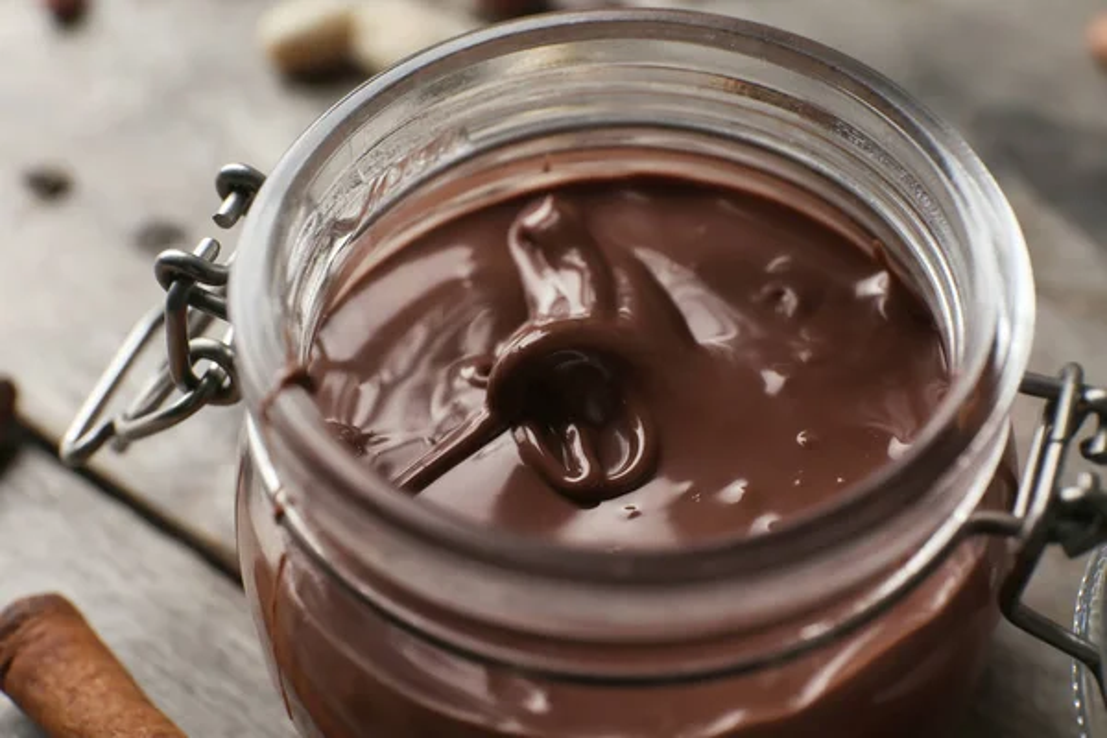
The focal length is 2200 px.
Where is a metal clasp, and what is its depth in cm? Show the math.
Position in the image: (181, 334)
Edges: (78, 464), (259, 172)
Apparent span = √((259 − 78)² + (464 − 172)²) = 344 px
Real span ≈ 4.0 cm
Distance from the camera = focal length × real span ÷ apparent span = 2200 × 4.0 ÷ 344 = 25.6 cm
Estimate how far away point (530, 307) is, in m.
0.253
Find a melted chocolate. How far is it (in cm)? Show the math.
Position in the image: (631, 364)
Edges: (310, 369), (941, 353)
Apparent span = √((941 − 310)² + (369 − 353)²) = 631 px
Real span ≈ 7.0 cm
Distance from the camera = focal length × real span ÷ apparent span = 2200 × 7.0 ÷ 631 = 24.4 cm
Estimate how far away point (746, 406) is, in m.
0.240
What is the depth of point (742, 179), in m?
0.269
